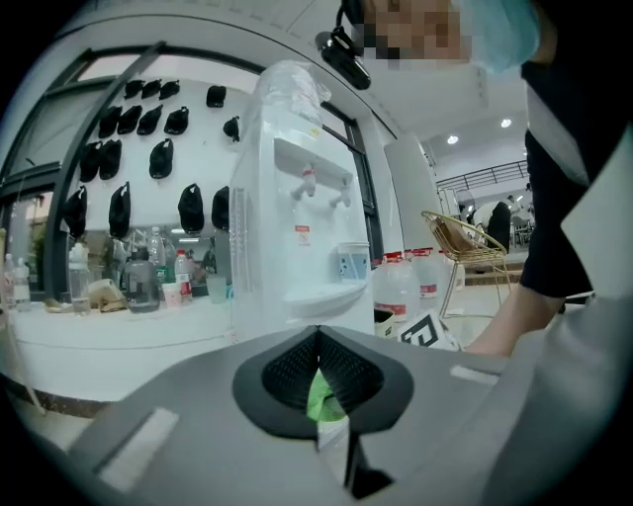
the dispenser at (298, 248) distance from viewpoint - 28 centimeters
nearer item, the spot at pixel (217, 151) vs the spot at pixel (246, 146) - The spot at pixel (246, 146)
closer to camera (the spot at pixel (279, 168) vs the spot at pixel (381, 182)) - The spot at pixel (279, 168)
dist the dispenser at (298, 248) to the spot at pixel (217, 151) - 97 centimeters
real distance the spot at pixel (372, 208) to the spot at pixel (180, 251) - 183 centimeters
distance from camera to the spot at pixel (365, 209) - 164 centimeters
